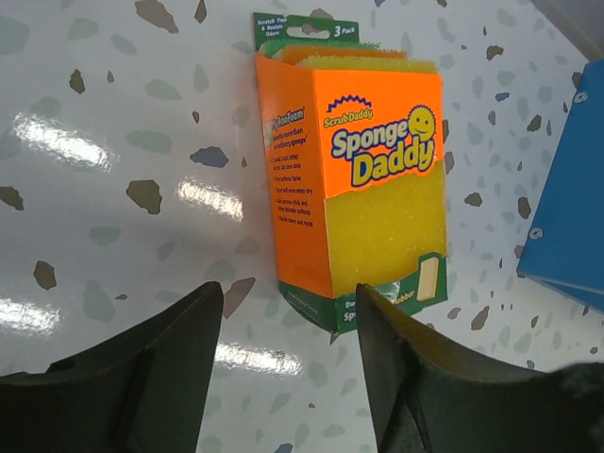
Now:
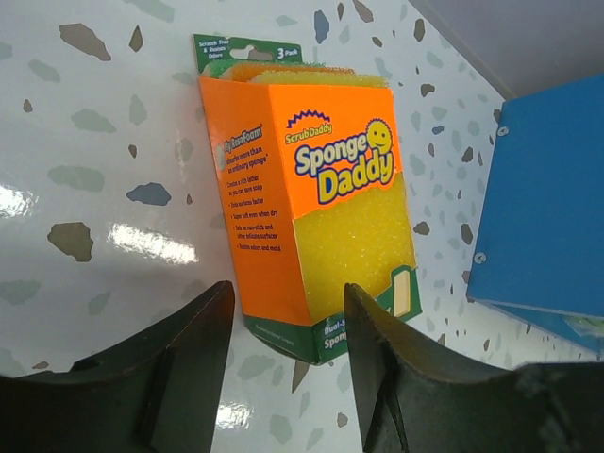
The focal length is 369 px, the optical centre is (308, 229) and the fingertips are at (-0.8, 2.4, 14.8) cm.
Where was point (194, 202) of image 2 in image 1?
[248, 165]
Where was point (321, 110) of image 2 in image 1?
[363, 96]
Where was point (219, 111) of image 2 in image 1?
[269, 90]
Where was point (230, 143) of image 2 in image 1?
[277, 121]
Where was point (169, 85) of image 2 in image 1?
[229, 54]
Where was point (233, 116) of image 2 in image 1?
[280, 96]
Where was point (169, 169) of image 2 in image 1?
[227, 134]
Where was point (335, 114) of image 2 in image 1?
[377, 100]
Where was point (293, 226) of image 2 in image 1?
[324, 205]
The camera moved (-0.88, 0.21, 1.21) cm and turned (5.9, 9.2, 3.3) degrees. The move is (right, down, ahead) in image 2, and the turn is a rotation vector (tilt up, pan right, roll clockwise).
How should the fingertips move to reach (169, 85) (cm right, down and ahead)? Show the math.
In image 1: (229, 54)
Lens distortion: small
Corrected for the turn = (229, 54) rotated by (-5.9, -9.2, -3.3) degrees = (160, 98)
Shift in y = 98 - 85 = 13 px
Pixels from centre = 98 - 229 = -131 px
Depth = (focal length · move down - pixels from centre · move ahead) / shift = (369 · 0.21 - (-131) · 1.21) / 13 = (77.49 - (-158.51)) / 13 = 236 / 13 = 18.2 cm
Right of the camera = (x - centre x) · depth / focal length = (169 - 308) · 18.2 / 369 = -6.9 cm
Down from the camera = (y - centre y) · depth / focal length = (85 - 229) · 18.2 / 369 = -7.1 cm
From the fingertips = (right, down, depth) - fingertips = (-6.9, -7.1, 18.2) - (-0.8, 2.4, 14.8) = (-6.1, -9.5, 3.4) cm
Is that point where the fingertips would close? no
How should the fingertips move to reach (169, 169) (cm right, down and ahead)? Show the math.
In image 1: (227, 134)
Lens distortion: small
Corrected for the turn = (227, 134) rotated by (-5.9, -9.2, -3.3) degrees = (160, 177)
Shift in x = 160 - 169 = -9 px, too small to triangulate
Depth ≈ 18.2 cm
Right of the camera = (x - centre x) · depth / focal length = (169 - 308) · 18.2 / 369 = -6.9 cm
Down from the camera = (y - centre y) · depth / focal length = (169 - 229) · 18.2 / 369 = -3.0 cm
From the fingertips = (right, down, depth) - fingertips = (-6.9, -3.0, 18.2) - (-0.8, 2.4, 14.8) = (-6.1, -5.4, 3.4) cm
Is that point where the fingertips would close? no
